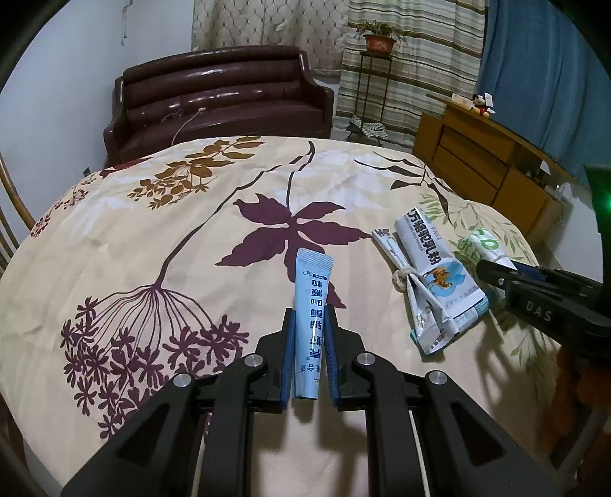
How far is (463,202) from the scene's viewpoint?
0.278m

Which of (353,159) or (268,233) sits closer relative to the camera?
(268,233)

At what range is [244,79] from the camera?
1.698m

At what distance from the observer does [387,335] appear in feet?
0.467

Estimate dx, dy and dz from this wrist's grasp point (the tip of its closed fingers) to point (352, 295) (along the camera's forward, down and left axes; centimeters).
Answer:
(3.1, -0.8, -3.1)

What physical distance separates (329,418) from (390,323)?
2.95 inches

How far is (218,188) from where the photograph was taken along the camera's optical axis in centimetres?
24.3

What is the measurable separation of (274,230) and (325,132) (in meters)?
2.040

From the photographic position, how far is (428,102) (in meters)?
1.724

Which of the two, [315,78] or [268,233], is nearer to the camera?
[268,233]

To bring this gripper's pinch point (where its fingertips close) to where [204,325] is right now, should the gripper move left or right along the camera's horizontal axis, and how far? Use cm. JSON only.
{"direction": "left", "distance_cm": 6.7}

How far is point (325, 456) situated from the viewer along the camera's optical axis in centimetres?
8.8

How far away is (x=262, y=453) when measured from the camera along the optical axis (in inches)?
3.42

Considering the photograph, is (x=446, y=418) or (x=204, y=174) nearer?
(x=446, y=418)

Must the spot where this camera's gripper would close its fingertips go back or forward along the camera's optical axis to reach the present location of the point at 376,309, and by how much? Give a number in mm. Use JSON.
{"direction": "forward", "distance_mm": 25}

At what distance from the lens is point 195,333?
130mm

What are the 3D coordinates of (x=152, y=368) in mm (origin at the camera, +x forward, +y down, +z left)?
(109, 68, 96)

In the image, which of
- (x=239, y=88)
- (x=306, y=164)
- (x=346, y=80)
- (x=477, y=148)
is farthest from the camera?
(x=346, y=80)

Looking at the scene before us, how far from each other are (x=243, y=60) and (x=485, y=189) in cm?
235.3

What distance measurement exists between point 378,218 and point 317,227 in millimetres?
66

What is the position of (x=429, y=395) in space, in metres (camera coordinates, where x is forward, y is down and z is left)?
(0.058, 0.044, -0.039)

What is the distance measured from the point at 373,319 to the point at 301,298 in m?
0.059

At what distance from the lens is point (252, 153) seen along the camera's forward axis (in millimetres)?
361

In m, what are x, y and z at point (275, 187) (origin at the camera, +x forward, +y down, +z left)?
(0.249, -0.076, 0.036)

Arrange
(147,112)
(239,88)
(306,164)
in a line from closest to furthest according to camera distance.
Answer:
(306,164)
(147,112)
(239,88)

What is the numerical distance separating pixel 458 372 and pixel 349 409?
0.358 ft

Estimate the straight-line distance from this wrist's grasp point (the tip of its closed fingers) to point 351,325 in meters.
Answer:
0.033
